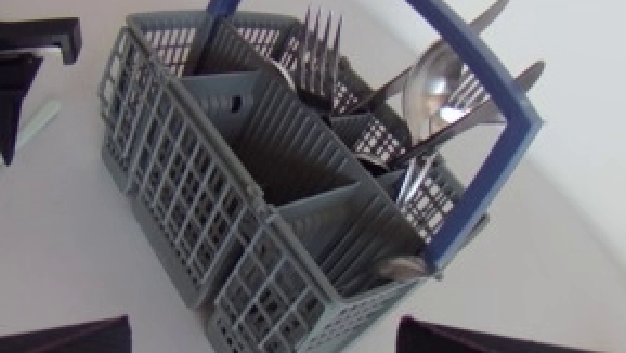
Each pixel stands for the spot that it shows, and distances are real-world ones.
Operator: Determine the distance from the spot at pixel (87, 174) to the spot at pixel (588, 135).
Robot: about 672 mm
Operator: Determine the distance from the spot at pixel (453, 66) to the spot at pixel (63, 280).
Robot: about 275 mm
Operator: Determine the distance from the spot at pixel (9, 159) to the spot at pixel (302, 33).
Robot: about 233 mm
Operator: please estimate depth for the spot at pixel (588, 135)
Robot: about 664 mm
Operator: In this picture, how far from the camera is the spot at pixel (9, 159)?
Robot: about 274 mm
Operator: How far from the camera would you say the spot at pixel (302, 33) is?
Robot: about 373 mm
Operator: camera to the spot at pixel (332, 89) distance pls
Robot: about 353 mm
